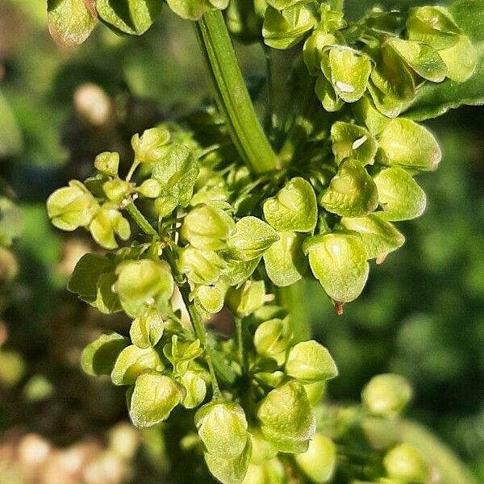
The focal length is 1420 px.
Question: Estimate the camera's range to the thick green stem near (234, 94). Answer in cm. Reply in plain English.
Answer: The camera is 11.2 cm from the thick green stem near (234, 94).

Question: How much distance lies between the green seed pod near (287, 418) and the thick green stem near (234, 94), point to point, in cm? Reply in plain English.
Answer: About 2.6 cm apart.

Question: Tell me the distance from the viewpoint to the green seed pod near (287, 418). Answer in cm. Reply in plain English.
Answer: 11.1 cm.

